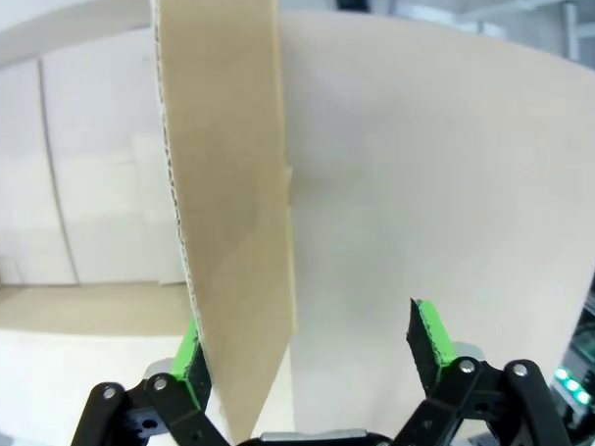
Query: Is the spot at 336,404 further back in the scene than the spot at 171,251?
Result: yep
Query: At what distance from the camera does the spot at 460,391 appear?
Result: 8.2 cm
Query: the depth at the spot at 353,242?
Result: 35.0 cm
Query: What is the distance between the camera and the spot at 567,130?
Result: 32.9 cm
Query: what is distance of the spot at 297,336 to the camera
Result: 37.9 cm
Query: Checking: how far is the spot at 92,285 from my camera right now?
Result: 33.1 cm
